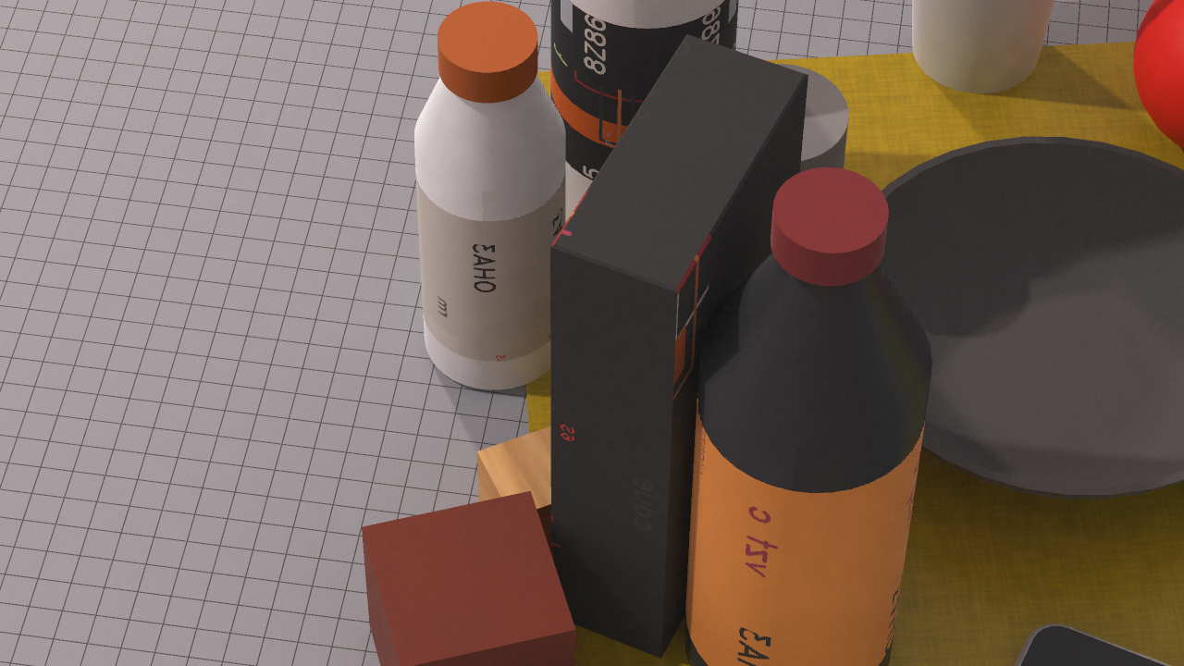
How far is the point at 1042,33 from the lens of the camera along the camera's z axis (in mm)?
1103

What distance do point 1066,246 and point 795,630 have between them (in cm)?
21.6

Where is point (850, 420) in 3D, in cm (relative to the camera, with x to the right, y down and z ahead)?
(6.9, 2.3, 83.5)

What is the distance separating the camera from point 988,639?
3.166 ft

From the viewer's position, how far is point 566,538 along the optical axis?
0.93 meters

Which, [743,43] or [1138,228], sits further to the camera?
[743,43]

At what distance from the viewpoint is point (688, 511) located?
36.40 inches

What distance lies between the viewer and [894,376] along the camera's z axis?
0.84 meters

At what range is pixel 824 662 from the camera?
0.92 metres

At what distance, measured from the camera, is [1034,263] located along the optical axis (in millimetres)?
1055

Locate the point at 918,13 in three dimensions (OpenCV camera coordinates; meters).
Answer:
(0.115, -0.112, 1.102)

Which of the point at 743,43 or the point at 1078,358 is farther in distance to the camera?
the point at 743,43

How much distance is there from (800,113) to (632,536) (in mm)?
135

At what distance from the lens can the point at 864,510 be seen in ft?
2.83

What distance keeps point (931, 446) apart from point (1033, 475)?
45 millimetres

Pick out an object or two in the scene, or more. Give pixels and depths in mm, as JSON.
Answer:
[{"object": "box", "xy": [650, 324], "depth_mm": 840}, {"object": "bottle", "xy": [488, 200], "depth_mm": 955}]

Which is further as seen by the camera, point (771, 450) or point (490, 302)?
point (490, 302)

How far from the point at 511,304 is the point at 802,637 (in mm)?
157
